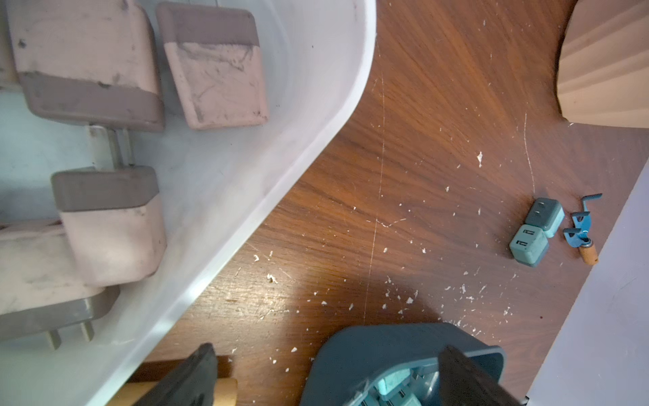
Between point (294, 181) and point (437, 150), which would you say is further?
point (437, 150)

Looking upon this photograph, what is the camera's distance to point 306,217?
0.18 meters

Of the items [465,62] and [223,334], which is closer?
[223,334]

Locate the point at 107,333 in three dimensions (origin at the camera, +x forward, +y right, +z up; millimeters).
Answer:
(121, -116, -60)

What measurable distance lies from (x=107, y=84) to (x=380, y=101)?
0.526ft

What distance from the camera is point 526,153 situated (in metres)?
0.29

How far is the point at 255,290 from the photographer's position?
172 mm

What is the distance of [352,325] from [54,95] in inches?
9.50

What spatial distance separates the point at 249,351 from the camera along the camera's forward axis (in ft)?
0.60

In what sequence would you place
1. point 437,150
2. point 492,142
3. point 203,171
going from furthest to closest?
point 492,142 → point 437,150 → point 203,171

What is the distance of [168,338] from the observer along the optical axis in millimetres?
152

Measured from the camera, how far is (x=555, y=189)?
0.35 metres

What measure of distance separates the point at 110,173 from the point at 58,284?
0.06 m

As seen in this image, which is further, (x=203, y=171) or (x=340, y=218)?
(x=340, y=218)

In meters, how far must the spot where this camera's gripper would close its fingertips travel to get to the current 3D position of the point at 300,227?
0.09

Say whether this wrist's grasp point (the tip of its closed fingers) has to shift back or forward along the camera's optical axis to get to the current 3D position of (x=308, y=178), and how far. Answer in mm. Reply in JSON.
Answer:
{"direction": "forward", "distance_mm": 73}

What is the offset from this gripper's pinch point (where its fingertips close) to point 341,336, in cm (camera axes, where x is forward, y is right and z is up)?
(11.2, 1.5, -5.4)

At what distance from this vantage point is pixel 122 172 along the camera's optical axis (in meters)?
0.09

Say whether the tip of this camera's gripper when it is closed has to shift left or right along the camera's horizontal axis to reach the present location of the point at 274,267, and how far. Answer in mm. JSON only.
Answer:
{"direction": "left", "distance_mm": 38}

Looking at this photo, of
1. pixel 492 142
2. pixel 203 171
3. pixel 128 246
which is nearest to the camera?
pixel 128 246

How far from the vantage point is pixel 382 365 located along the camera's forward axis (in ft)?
0.55

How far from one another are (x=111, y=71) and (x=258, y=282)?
0.13 metres

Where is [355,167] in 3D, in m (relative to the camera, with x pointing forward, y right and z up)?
(0.185, 0.025, 0.034)

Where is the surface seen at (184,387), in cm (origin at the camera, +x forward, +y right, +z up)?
(7.2, -4.4, -5.1)

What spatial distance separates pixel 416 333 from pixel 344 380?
3.83 inches

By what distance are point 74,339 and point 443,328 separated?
31.4cm

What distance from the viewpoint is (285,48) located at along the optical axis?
0.14 meters
